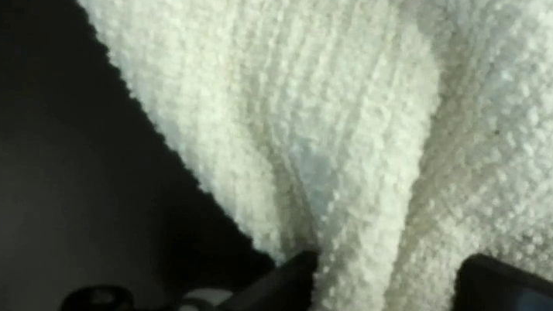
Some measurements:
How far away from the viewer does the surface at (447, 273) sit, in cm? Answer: Approximately 13.3 cm.
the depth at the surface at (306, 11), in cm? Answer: Approximately 12.8 cm.
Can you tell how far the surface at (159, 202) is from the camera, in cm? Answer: Approximately 15.0 cm.
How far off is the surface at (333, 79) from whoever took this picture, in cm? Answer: Approximately 12.8 cm.
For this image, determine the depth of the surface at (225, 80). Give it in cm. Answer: Approximately 13.2 cm.
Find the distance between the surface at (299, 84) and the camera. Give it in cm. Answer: Approximately 12.9 cm.
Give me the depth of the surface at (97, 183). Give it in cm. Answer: Approximately 15.0 cm.
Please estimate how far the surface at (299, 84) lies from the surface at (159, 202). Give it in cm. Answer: Approximately 5.1 cm.
